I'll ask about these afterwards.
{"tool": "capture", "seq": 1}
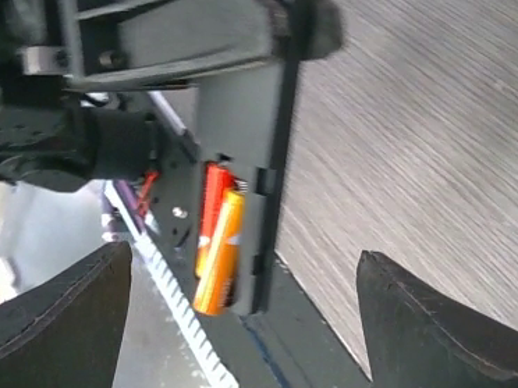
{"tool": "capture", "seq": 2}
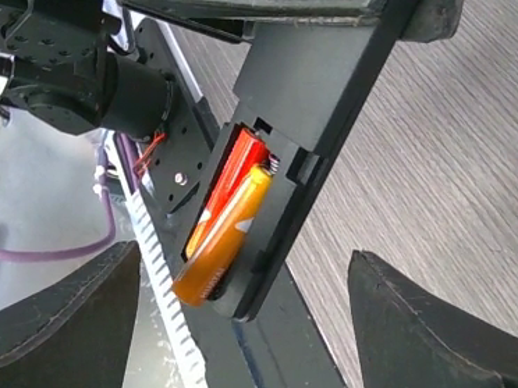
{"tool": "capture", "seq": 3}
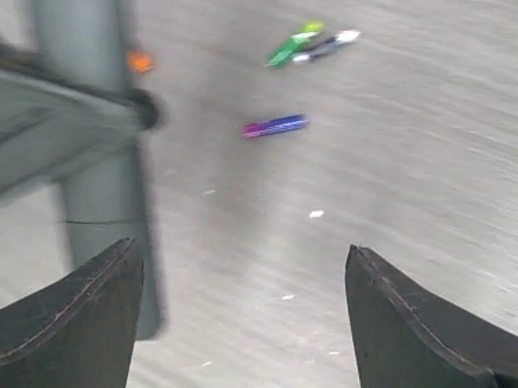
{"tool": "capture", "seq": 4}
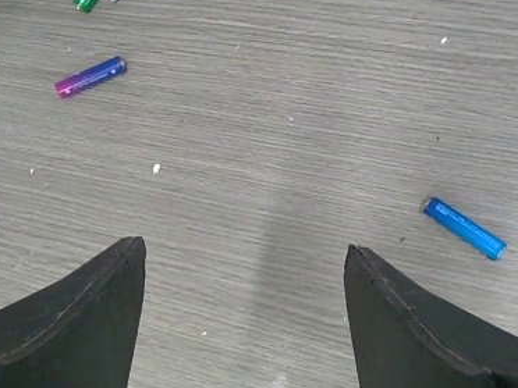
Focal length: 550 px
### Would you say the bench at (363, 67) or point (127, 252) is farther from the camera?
bench at (363, 67)

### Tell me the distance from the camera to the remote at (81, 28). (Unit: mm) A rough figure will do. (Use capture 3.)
196

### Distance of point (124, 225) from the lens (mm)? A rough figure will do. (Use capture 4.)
312

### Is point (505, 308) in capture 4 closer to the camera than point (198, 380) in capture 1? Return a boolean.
True

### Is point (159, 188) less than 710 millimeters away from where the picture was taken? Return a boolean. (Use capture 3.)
True

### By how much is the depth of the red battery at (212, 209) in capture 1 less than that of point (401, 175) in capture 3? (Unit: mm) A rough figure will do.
191

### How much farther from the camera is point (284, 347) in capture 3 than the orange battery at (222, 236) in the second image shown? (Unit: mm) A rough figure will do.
239

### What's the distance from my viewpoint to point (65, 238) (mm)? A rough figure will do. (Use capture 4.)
318

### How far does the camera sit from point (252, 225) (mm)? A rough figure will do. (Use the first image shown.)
170

